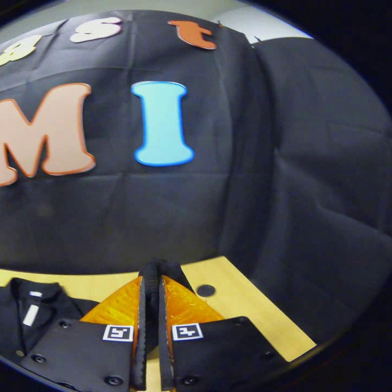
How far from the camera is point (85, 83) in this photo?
345mm

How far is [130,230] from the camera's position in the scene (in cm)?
48.7

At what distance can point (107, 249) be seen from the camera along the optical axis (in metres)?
0.46

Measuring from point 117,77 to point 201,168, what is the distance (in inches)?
16.32

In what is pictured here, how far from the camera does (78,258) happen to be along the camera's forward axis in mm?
428

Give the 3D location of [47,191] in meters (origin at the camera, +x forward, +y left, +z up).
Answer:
(0.361, 0.393, 0.026)

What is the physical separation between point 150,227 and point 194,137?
1.107ft

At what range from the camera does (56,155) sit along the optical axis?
1.169ft

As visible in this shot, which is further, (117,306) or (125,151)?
(125,151)

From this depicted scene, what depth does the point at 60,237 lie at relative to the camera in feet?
1.30

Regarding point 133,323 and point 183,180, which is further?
point 183,180

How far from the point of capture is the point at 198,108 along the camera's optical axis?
0.52m

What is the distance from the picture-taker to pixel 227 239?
658 mm

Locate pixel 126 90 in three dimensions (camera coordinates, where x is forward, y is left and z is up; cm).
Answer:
(41.5, 16.9, 35.8)

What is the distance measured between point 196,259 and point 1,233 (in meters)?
0.68

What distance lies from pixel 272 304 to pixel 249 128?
25.04 inches

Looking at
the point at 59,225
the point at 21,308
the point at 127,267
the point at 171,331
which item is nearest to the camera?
the point at 171,331

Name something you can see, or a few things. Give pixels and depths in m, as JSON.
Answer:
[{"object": "tabletop", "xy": [206, 291], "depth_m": 0.414}]
